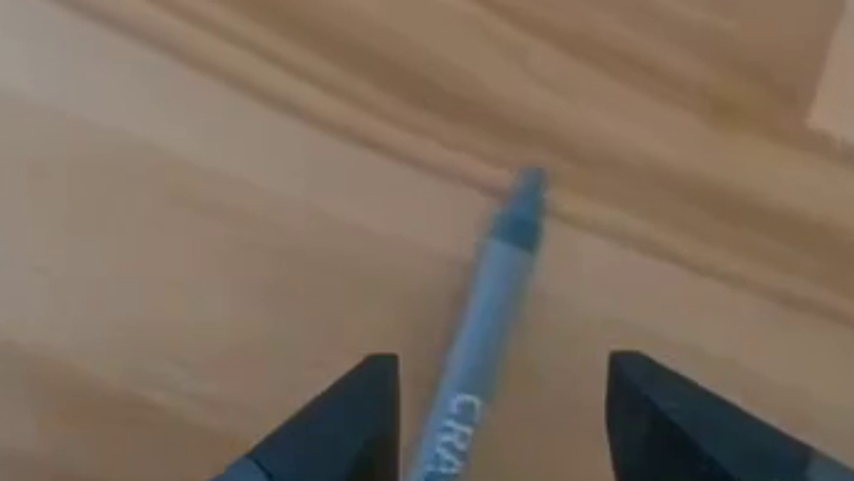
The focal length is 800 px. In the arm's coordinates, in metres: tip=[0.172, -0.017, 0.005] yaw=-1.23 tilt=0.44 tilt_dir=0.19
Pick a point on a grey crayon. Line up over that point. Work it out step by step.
Grey crayon: at (462, 398)
Where the gripper would land: (493, 370)
Offset right in the picture ≈ -0.005 m
Offset up in the picture ≈ -0.005 m
Picture right, in the arm's axes = (cos(yaw), sin(yaw)) = (cos(-1.23), sin(-1.23)) = (0.334, -0.942)
Picture up, in the arm's axes = (-sin(yaw), cos(yaw)) = (0.942, 0.334)
Move = offset right · picture right + offset up · picture up = -0.005 · (0.334, -0.942) + (-0.005) · (0.942, 0.334) = (-0.006, 0.003) m
New position = tip + move = (0.172, -0.017) + (-0.006, 0.003) = (0.166, -0.014) m
Length of the move = √((-0.006)² + 0.003²) = 0.007 m
Lined up before the move (within 0.02 m)? 0.007 < 0.02, so yes
